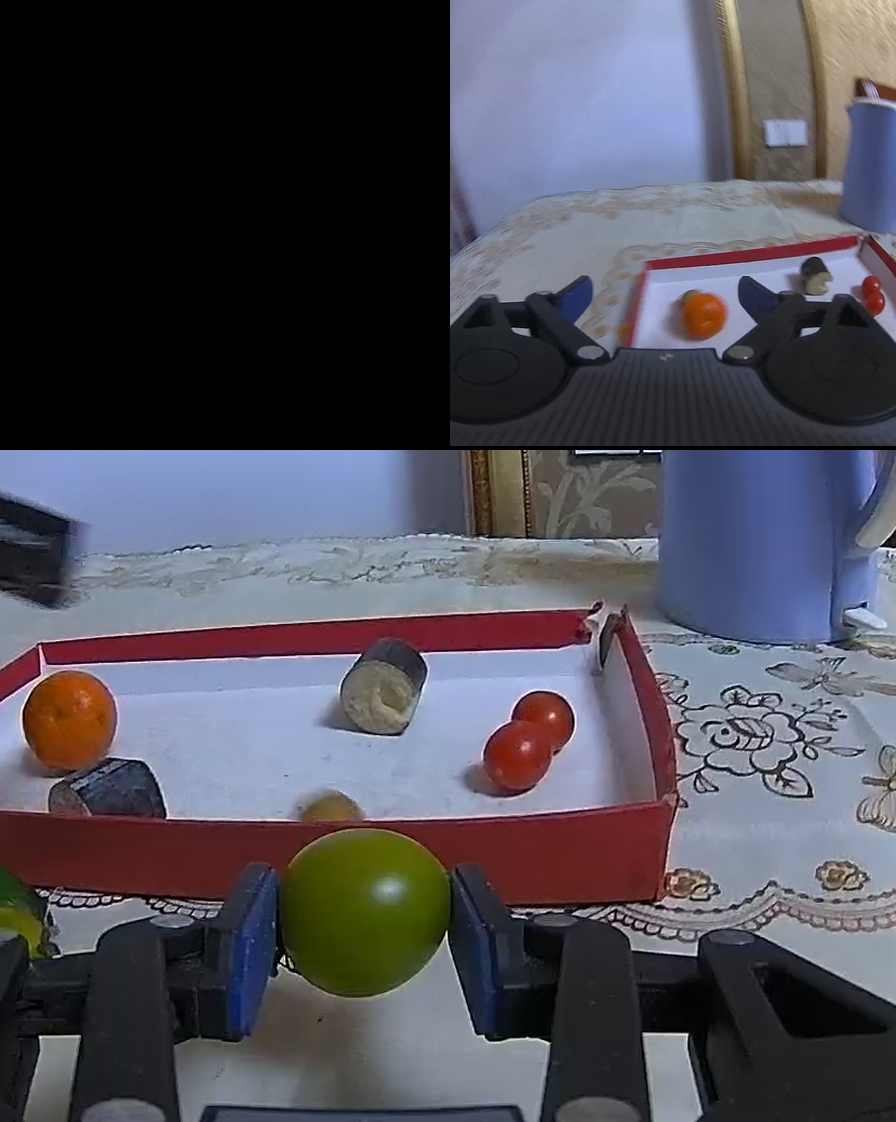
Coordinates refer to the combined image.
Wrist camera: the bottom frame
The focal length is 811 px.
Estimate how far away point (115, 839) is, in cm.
25.3
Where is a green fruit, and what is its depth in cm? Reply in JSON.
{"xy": [367, 913], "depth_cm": 13.1}
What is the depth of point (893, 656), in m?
0.400
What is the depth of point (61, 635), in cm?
59.2
